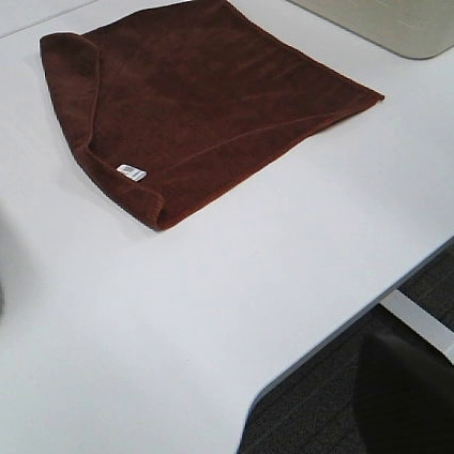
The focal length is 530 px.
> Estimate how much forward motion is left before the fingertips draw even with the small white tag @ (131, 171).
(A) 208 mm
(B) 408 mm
B
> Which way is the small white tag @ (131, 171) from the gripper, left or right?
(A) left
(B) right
A
